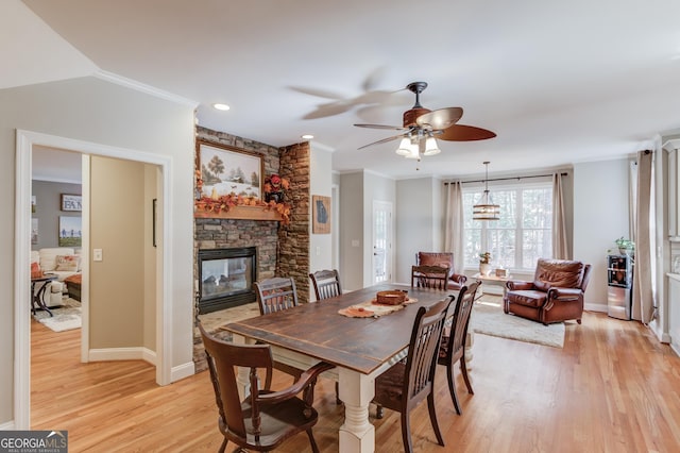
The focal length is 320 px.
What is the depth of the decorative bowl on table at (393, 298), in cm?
277.5
